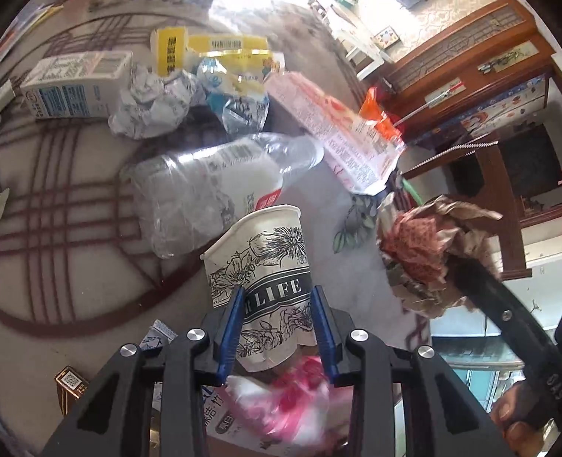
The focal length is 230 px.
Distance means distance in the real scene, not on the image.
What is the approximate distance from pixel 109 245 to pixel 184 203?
8.0 cm

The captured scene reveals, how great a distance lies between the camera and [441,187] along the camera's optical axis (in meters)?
2.36

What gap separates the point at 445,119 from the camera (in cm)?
164.5

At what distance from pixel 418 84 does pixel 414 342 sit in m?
2.43

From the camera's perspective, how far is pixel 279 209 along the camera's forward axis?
0.12 metres

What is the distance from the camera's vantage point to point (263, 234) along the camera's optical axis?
118 mm

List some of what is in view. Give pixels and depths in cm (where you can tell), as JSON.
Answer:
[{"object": "paper cup", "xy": [263, 268], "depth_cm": 11.4}, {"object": "clear plastic bottle", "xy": [204, 187]}]

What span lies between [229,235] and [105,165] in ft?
0.42

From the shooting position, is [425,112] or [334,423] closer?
[334,423]

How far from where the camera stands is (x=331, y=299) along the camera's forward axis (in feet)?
0.69

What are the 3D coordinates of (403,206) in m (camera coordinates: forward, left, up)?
(0.316, -0.189, 0.035)

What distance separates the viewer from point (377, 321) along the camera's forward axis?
236 mm

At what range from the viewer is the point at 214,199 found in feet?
0.39

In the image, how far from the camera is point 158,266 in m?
0.15

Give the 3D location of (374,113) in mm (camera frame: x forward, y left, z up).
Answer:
(263, -128, 157)

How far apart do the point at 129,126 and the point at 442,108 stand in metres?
2.40

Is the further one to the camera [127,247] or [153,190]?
[127,247]
